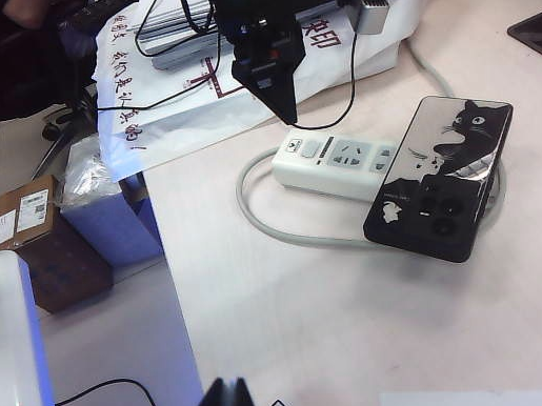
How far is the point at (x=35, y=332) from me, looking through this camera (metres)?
Approx. 0.481 m

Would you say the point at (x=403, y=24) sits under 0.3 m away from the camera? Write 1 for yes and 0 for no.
0

